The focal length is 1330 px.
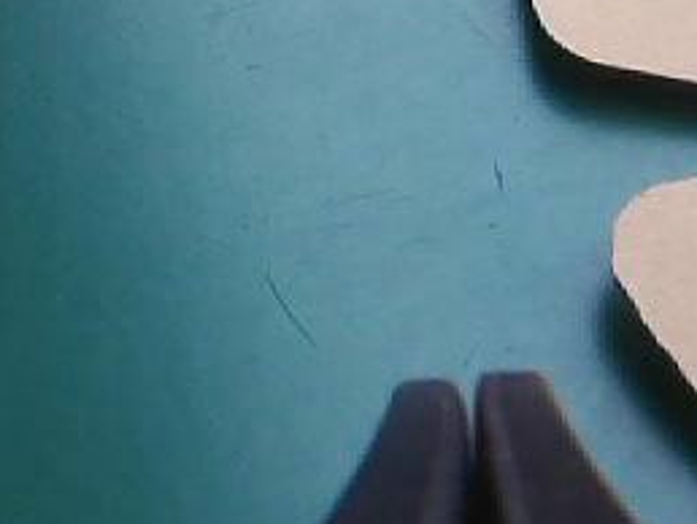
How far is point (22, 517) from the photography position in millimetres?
262

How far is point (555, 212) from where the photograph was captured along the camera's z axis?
287 mm

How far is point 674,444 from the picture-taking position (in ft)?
0.848

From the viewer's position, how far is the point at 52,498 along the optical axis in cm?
26.3

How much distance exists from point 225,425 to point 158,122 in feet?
0.250

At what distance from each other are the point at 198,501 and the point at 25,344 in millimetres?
50

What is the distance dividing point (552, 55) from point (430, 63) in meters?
0.029

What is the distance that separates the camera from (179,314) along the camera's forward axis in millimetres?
281

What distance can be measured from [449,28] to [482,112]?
26mm

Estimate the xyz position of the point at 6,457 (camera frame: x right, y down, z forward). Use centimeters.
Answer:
(-6.5, 3.7, 26.8)

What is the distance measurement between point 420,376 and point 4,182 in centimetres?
10.3

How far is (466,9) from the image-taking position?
1.039ft

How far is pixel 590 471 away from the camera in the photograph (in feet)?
0.324

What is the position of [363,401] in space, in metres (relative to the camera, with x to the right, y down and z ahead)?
(0.003, 0.027, 0.268)

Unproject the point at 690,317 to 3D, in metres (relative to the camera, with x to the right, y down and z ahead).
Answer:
(0.070, 0.011, 0.271)

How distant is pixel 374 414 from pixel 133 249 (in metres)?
0.064

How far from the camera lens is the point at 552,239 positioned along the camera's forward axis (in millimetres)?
283

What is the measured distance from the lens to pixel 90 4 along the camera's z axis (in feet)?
1.066
